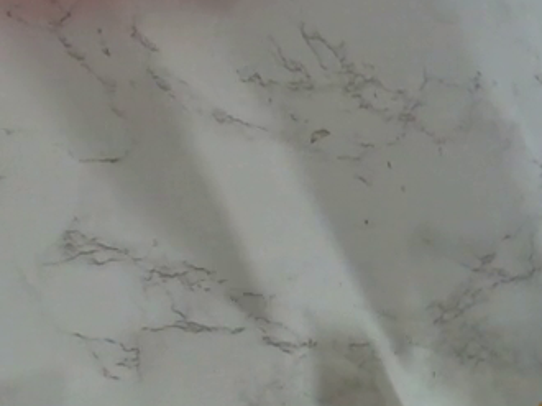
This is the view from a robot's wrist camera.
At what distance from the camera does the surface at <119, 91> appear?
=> 27.2 centimetres
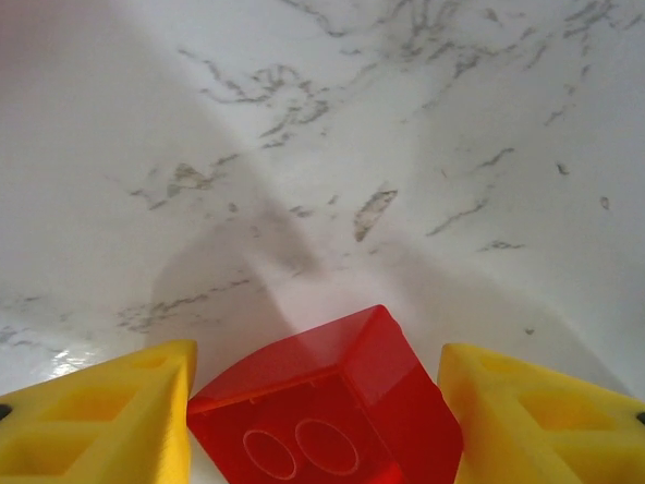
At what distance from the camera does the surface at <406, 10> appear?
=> 9.7 centimetres
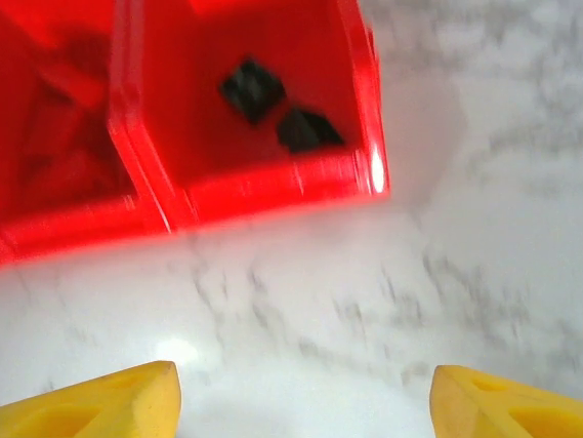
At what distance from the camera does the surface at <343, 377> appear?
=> 21.2 centimetres
